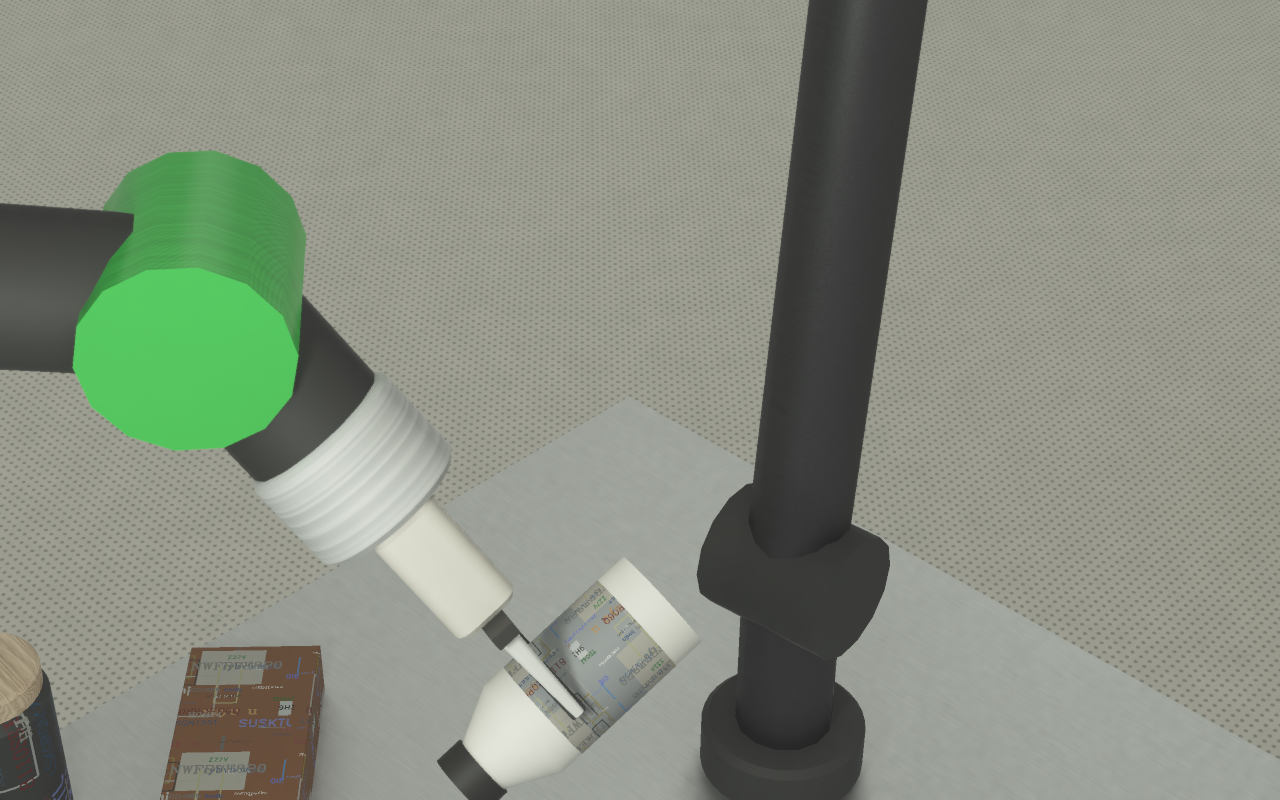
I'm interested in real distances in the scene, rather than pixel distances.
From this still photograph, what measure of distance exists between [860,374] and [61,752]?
467 millimetres

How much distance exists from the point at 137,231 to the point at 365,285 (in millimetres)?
2546

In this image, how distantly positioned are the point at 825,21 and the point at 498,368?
2.194 m

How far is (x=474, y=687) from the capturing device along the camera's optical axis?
1.268m

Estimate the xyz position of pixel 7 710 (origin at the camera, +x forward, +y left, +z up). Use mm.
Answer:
(1055, 320, -157)

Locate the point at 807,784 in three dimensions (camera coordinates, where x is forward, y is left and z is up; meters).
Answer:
(1.167, -0.094, -0.215)

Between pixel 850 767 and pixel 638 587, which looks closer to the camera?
pixel 638 587

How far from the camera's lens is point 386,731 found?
1.236 metres

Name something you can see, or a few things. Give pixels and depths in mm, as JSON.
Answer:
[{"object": "bottle", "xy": [592, 663], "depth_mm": 863}]

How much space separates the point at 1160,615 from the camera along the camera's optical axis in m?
2.682

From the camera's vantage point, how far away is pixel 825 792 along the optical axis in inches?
46.31

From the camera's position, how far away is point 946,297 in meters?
3.307

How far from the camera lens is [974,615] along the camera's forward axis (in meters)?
1.327

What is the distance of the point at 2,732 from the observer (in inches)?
41.67

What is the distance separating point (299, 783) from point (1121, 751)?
47.8 cm

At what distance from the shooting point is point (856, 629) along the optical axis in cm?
113.6

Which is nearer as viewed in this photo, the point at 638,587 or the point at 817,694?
the point at 638,587
